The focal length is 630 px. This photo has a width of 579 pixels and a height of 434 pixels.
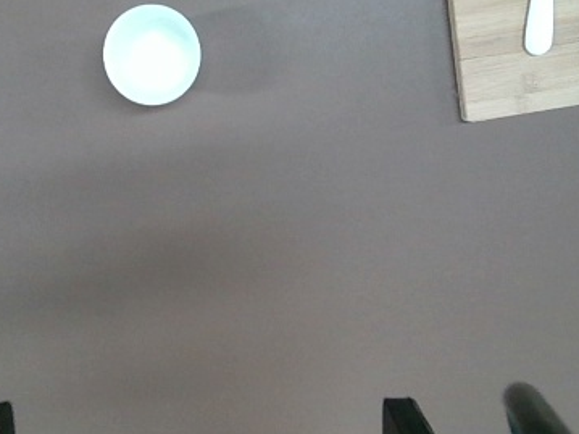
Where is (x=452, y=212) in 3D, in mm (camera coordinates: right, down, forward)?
(149, -5, 589)

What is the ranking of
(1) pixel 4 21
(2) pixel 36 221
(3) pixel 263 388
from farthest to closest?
(3) pixel 263 388 → (2) pixel 36 221 → (1) pixel 4 21

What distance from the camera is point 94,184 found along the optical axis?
57.1 centimetres

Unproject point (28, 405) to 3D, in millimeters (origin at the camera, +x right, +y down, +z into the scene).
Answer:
(-265, 191, 622)

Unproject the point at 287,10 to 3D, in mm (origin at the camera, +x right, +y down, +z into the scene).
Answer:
(-2, -182, 541)

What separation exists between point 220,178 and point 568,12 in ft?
1.09

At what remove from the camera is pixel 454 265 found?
60.1cm

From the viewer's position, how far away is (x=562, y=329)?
619 millimetres

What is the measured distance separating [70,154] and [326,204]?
24.2 cm

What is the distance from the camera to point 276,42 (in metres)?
0.55

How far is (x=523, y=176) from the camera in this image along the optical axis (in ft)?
1.91

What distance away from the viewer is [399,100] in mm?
563

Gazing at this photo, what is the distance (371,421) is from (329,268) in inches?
6.47

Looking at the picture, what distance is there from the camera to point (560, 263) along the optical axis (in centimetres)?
60.4

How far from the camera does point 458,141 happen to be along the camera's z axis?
1.880 feet

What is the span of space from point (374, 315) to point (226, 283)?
0.14m

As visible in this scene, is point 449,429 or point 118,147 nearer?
point 118,147

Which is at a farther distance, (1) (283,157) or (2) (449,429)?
(2) (449,429)

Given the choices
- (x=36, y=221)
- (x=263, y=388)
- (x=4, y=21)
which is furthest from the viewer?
(x=263, y=388)

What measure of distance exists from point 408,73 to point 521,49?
0.10 metres

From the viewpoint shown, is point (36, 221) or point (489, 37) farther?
point (36, 221)

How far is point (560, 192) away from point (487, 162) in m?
0.07

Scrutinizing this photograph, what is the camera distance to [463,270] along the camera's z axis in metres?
0.60
